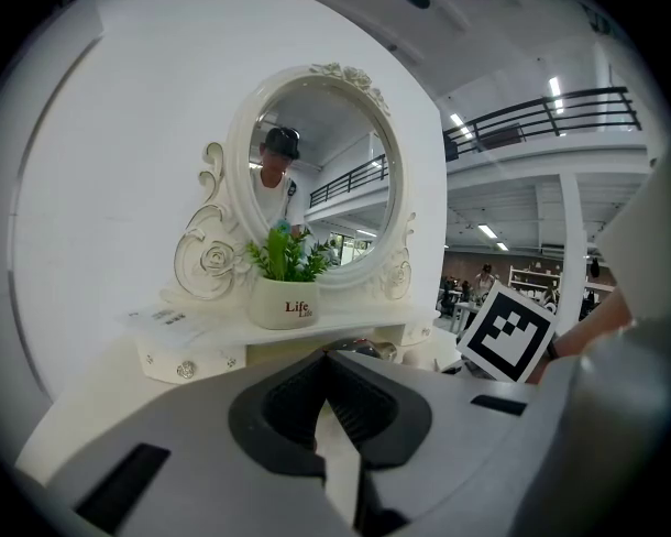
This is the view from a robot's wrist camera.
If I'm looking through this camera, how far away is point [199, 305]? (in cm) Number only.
25.3
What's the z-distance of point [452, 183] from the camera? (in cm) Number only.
232.9
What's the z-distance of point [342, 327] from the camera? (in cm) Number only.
30.5
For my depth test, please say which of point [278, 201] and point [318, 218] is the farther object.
point [318, 218]
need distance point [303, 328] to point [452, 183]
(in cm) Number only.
330.4
